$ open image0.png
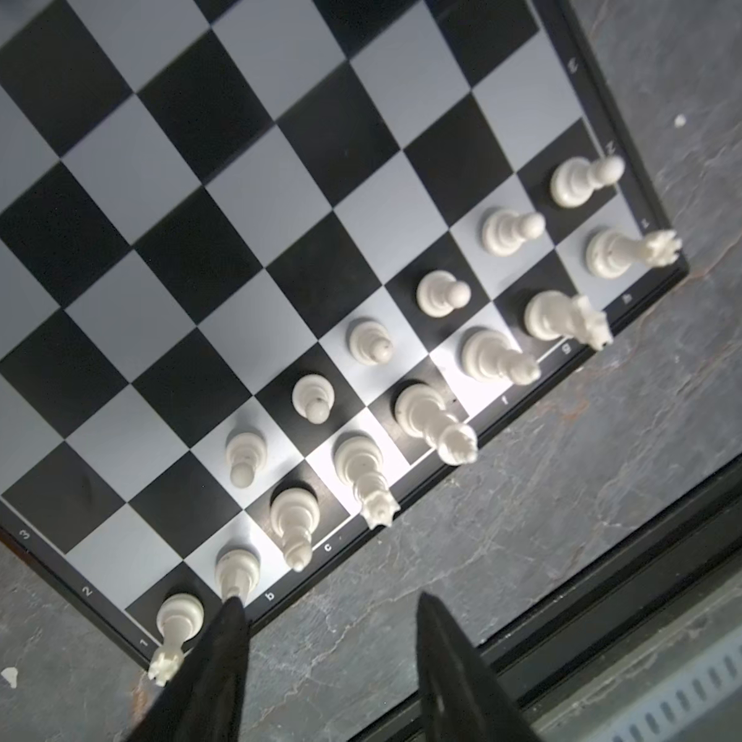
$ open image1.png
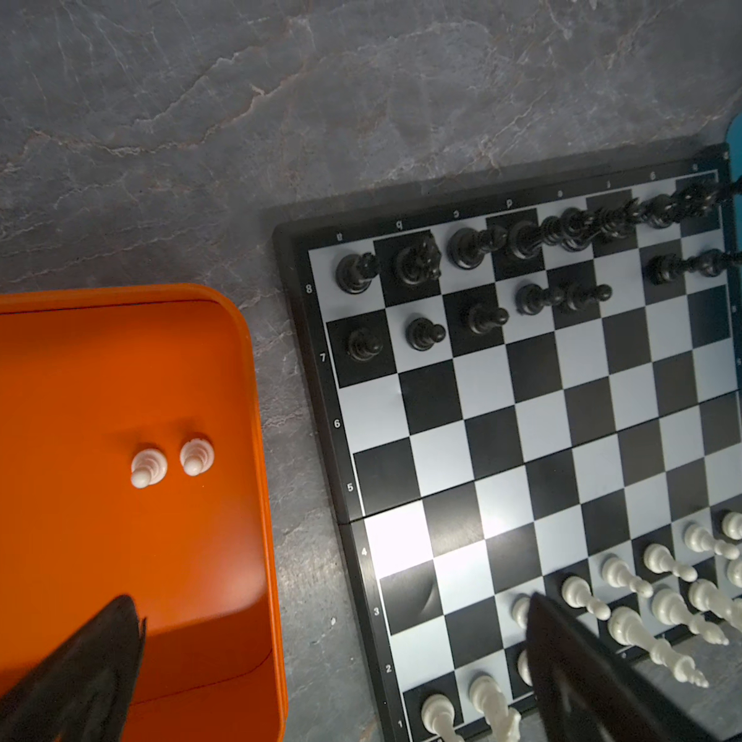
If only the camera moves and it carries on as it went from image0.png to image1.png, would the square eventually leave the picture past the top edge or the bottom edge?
the bottom edge
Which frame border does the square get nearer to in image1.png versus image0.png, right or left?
right
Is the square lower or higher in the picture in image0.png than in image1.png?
higher
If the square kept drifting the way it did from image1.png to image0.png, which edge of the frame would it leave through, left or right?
left
